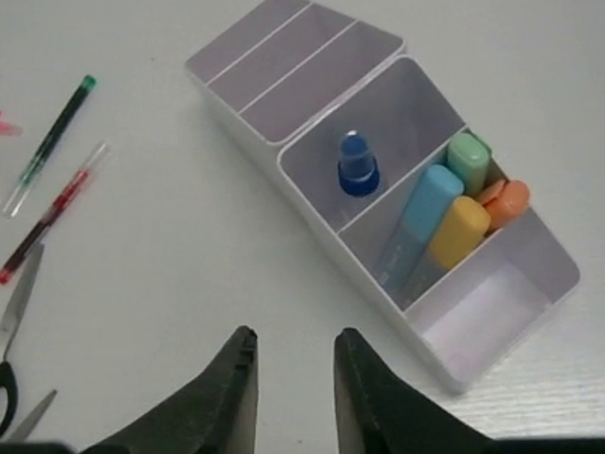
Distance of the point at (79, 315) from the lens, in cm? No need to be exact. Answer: 45 cm
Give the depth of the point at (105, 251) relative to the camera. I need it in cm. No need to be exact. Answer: 47 cm
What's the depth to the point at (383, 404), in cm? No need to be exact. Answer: 9 cm
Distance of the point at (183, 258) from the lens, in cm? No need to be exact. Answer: 45 cm
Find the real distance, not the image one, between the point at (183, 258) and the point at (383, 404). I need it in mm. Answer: 373 mm
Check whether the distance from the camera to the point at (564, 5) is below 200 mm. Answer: no
